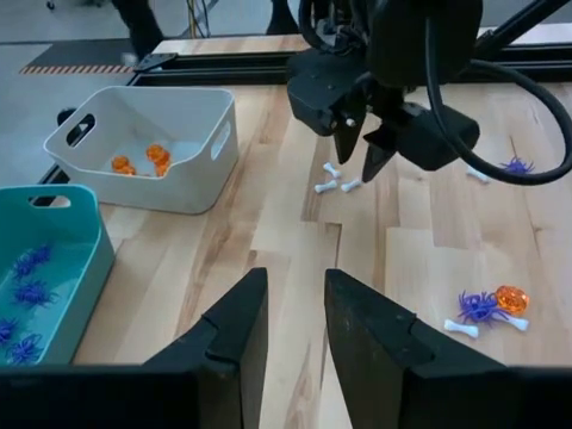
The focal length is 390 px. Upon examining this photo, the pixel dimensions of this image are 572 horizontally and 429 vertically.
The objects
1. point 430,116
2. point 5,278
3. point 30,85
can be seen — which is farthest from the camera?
point 30,85

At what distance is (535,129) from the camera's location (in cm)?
47.3

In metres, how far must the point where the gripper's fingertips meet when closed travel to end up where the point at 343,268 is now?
0.260

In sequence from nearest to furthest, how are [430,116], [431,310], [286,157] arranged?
1. [430,116]
2. [431,310]
3. [286,157]

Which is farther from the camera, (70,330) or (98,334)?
(98,334)

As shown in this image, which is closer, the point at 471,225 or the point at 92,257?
the point at 92,257

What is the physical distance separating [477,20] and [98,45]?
11.239ft

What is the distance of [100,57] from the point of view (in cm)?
281.9

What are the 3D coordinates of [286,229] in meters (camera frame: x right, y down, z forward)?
(0.000, 0.015, 0.402)

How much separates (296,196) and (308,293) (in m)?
0.126

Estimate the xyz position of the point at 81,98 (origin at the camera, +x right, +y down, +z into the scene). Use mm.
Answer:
(-1330, -756, 2423)

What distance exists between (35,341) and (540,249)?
1.519ft

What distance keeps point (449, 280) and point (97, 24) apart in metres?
3.860

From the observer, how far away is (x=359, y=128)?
0.406m

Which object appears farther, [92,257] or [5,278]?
[5,278]

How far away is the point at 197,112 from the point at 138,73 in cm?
24.7

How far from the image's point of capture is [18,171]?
6.444 ft

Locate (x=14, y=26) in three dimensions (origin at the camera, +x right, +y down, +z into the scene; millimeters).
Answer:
(-2576, -1785, 3488)

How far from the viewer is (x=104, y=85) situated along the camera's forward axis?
8.264 feet

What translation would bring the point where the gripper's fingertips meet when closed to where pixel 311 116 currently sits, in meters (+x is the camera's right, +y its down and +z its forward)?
(0.016, -0.097, 0.197)

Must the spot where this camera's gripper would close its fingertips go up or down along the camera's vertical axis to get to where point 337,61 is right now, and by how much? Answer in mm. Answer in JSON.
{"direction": "up", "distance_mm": 148}

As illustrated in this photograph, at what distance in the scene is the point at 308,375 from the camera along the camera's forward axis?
29.8 cm

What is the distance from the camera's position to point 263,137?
51.4cm

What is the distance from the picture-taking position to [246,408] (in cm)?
6.5

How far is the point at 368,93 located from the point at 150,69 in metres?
0.479

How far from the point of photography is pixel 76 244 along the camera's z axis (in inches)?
15.83

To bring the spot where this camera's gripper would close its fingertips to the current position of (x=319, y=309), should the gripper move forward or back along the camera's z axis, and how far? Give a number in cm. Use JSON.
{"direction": "forward", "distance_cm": 22.7}
